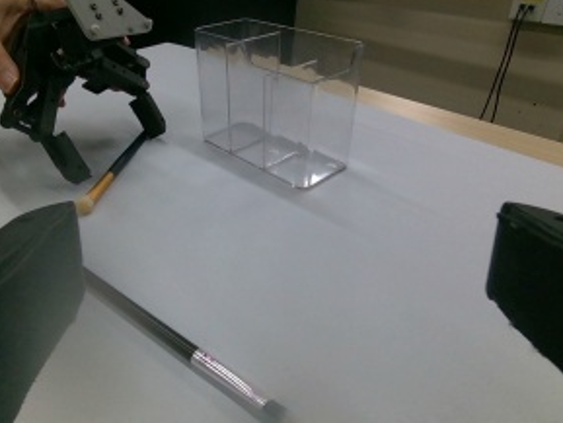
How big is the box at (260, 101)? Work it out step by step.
True size ≈ 13.0 cm
Endpoints: (201, 94), (354, 114)
Size in the image = sqrt((354 - 201)^2 + (114 - 94)^2) = 154 px
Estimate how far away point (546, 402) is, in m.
0.176
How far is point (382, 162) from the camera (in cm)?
35.4
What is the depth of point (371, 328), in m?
0.210
